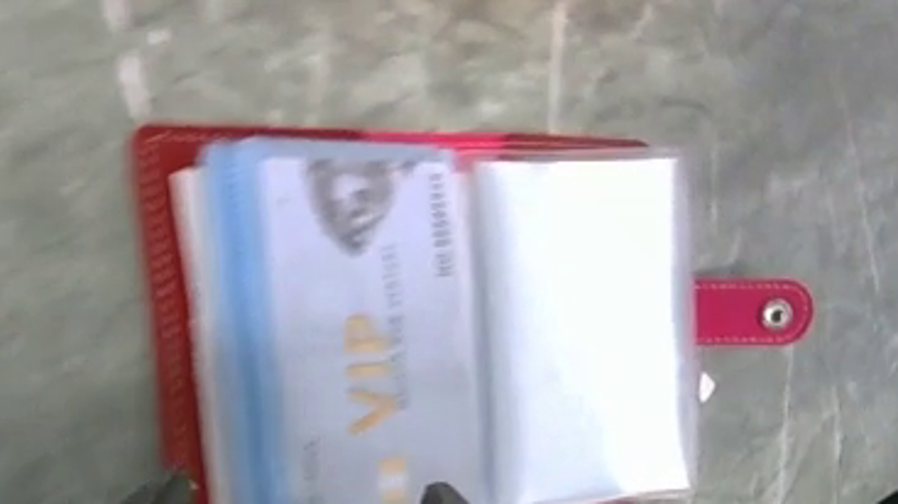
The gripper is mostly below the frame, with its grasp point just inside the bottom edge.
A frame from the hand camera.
Prompt: Hey, is the pale blue VIP credit card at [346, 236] within 4.3 cm of your fingertips right now? Format: JSON
Response: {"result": false}

